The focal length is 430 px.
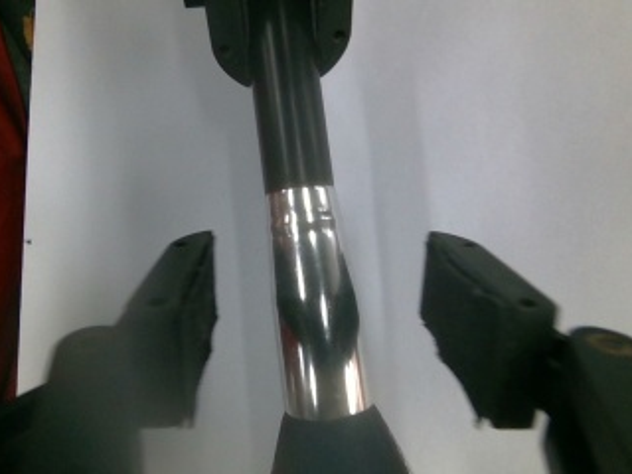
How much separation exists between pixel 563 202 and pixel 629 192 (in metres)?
0.02

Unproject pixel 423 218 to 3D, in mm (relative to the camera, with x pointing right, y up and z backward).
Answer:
(39, 7, -162)

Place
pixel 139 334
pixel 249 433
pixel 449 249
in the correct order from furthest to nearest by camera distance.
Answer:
pixel 249 433, pixel 449 249, pixel 139 334

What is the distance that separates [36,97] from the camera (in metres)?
0.16

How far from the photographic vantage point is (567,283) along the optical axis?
0.532ft

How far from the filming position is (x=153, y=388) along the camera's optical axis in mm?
68

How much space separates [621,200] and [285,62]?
0.14 metres

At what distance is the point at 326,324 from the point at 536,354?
3.4 centimetres

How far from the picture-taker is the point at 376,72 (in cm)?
16.6

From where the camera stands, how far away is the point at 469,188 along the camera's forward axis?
0.536ft

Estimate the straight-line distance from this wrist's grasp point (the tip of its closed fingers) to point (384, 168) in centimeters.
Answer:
6.5

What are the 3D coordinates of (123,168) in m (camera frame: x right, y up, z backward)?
(-0.075, 0.026, -0.161)

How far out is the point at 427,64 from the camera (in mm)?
166

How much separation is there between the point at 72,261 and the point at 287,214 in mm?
107

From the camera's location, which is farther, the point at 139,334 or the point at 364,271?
the point at 364,271

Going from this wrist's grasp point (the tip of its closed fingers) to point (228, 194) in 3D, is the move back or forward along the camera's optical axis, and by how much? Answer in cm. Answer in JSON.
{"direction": "forward", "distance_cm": 4.9}

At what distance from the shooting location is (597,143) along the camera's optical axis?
0.544 feet

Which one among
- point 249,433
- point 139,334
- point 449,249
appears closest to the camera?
point 139,334

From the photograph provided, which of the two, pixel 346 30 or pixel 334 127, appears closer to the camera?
pixel 346 30

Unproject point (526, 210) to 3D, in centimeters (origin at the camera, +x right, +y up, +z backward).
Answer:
(7.7, 1.0, -16.4)

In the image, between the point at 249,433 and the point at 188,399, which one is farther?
the point at 249,433

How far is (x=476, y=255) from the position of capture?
86 millimetres

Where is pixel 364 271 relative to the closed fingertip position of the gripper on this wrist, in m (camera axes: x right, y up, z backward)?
(0.018, -0.007, -0.048)

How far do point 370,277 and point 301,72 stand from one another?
3.30 inches

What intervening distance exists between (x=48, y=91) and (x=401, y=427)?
0.613ft

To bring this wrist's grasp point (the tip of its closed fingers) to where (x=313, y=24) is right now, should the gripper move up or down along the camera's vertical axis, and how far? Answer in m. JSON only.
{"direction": "up", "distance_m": 0.057}

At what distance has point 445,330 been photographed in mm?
88
